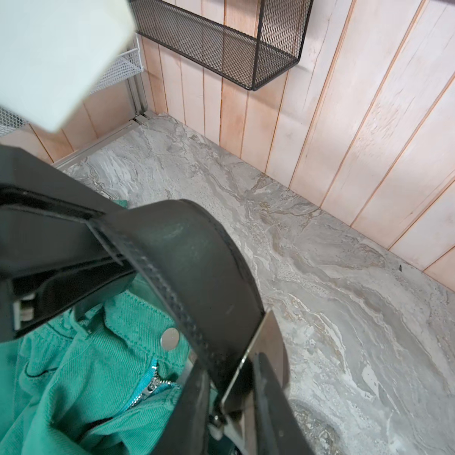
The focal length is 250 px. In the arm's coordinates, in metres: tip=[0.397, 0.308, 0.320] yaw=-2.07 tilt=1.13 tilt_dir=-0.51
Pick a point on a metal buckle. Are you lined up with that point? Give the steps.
Metal buckle: pixel (262, 354)
Going straight down, the gripper lands at: (235, 369)
Error right in the image: about 0.010 m
Error up in the image: about 0.003 m
Image right, in the arm's axes = (cos(yaw), sin(yaw)) = (cos(-2.07), sin(-2.07)) = (-0.479, -0.878)
Image up, in the arm's axes = (-sin(yaw), cos(yaw)) = (0.878, -0.479)
Move = error right * image right + error up * image up = 0.010 * (-0.479, -0.878) + 0.003 * (0.878, -0.479) = (-0.002, -0.010) m
Target = tip + move = (0.397, 0.308) + (-0.002, -0.010) = (0.395, 0.298) m
Length of the move = sqrt((-0.002)^2 + (-0.010)^2) = 0.010 m
Lined up (within 0.02 m)? 0.010 < 0.02, so yes
